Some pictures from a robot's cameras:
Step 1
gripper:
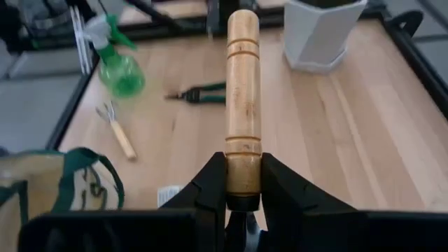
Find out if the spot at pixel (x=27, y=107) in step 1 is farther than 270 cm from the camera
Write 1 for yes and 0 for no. 0
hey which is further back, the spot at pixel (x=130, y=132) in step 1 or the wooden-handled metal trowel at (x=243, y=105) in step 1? spot at pixel (x=130, y=132) in step 1
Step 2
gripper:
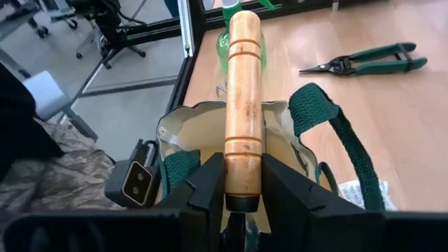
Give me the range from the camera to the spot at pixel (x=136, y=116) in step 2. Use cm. 176.1
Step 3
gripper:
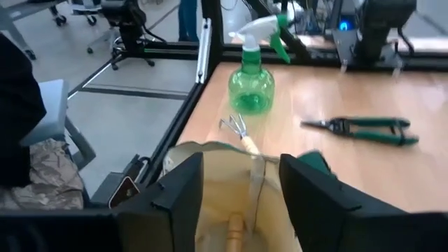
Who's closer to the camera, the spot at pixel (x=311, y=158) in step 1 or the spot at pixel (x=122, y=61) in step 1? spot at pixel (x=311, y=158) in step 1
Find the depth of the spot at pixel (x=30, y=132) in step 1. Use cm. 160.3
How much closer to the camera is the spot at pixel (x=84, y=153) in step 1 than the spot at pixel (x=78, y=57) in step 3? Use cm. 250.2
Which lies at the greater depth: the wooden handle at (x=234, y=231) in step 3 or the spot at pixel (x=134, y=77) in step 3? spot at pixel (x=134, y=77) in step 3
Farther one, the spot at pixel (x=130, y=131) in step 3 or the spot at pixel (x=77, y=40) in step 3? spot at pixel (x=77, y=40) in step 3
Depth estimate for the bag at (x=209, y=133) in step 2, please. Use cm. 18.0
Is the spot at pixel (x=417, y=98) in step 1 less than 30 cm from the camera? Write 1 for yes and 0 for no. 0
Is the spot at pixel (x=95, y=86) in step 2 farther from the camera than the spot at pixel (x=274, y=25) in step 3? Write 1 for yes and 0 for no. 1
